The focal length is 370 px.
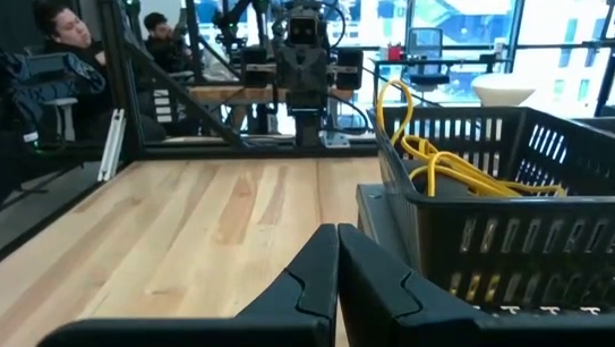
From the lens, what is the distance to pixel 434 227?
12.6 centimetres

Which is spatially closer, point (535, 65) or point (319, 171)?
point (319, 171)

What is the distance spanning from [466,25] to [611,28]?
3.682 feet

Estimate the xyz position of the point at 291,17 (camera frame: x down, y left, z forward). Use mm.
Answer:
(-236, 24, 565)

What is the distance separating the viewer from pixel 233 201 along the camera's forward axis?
572 mm

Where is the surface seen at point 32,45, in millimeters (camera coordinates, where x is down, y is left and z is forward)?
(-780, 1686, 2271)

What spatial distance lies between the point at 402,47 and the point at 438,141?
3685 millimetres

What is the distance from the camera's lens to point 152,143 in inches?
30.65

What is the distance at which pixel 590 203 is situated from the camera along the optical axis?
120 mm

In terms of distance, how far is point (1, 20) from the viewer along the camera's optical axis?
214.2 centimetres

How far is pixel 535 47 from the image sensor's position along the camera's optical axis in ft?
11.29

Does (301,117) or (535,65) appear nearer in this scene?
(301,117)

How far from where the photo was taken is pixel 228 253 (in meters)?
0.44

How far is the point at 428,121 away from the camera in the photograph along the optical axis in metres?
0.26

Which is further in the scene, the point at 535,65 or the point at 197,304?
the point at 535,65

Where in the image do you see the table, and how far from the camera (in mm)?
(191,240), 466 mm

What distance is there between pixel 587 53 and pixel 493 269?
4224 mm

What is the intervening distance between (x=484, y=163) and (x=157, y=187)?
1.745 feet
